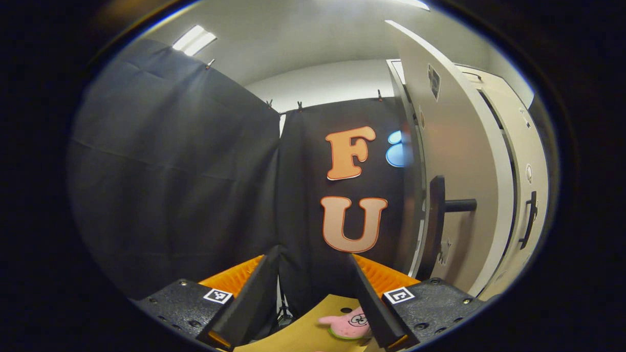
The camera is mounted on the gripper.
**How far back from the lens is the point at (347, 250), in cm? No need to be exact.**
approximately 70 cm

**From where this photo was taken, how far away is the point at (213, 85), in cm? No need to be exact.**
approximately 48 cm

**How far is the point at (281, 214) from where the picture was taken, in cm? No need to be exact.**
approximately 72 cm

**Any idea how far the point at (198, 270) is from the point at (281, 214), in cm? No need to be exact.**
approximately 46 cm

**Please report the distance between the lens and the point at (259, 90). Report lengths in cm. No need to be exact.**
approximately 211 cm

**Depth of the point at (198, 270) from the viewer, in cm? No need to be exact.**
approximately 35 cm

